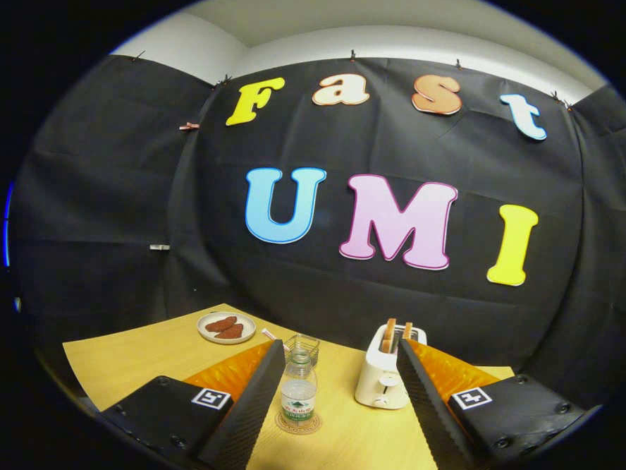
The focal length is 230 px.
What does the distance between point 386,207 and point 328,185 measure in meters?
0.213

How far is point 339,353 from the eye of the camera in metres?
0.595

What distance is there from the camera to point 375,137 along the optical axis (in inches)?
27.84

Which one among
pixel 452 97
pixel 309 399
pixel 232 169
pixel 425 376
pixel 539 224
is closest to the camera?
pixel 425 376

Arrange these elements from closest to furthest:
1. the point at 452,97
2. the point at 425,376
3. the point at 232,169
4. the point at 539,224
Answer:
the point at 425,376 < the point at 539,224 < the point at 452,97 < the point at 232,169

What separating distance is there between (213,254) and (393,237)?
30.20 inches

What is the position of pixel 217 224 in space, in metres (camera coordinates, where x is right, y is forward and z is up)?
(-0.430, 0.976, 0.057)

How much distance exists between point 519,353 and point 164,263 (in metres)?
1.683

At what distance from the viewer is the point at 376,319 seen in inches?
26.79

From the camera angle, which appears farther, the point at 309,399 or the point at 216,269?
the point at 216,269

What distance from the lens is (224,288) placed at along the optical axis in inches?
38.14

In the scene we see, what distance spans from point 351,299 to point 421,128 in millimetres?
709

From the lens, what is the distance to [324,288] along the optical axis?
29.74 inches

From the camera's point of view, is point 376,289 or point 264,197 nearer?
point 376,289

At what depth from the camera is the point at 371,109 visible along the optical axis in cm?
71.6

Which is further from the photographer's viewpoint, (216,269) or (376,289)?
(216,269)

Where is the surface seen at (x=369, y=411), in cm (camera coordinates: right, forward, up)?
(10.2, 33.9, -42.9)

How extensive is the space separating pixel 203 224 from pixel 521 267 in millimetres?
1295

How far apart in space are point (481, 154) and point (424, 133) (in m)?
0.209

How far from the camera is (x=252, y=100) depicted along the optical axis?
0.956 m

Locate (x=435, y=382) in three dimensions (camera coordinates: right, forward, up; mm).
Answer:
(53, 73, -76)

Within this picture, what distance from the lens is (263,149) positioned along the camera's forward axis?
89.3 cm

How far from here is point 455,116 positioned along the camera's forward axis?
0.593m
